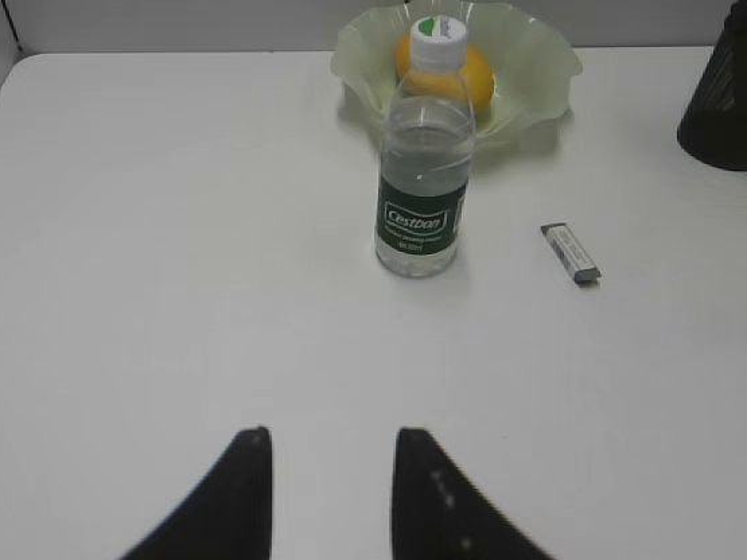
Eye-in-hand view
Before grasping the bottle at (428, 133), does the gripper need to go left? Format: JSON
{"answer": false}
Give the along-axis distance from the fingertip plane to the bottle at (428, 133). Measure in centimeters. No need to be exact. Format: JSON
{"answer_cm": 30}
